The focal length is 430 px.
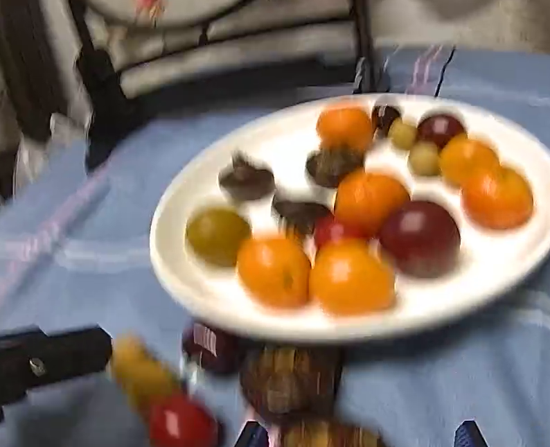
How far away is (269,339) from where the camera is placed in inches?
7.51

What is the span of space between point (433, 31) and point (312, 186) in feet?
2.839

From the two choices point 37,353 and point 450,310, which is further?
point 450,310

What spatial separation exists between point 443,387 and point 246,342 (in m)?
0.091

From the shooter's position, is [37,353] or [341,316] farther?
[341,316]

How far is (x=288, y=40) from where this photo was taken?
1.112 m

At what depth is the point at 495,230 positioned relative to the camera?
21.9 centimetres

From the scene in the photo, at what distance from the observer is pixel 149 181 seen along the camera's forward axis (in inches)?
16.21

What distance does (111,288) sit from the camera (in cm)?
28.8

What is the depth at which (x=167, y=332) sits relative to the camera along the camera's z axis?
235 millimetres

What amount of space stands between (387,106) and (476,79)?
193 millimetres

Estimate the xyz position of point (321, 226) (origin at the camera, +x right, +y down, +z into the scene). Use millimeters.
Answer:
(24, 2, 224)

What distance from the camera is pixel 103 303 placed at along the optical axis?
277mm

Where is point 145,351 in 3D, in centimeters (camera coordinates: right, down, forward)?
(-7.0, 6.3, 21.1)

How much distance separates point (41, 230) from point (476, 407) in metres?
0.432

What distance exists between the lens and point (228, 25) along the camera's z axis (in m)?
0.435

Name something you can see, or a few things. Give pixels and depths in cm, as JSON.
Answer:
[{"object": "white oval plate", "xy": [541, 240], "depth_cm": 17.5}, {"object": "red tomato", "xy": [181, 427], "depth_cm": 15.9}]

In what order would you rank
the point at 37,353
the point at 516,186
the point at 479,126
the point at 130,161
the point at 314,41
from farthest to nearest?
the point at 314,41 → the point at 130,161 → the point at 479,126 → the point at 516,186 → the point at 37,353
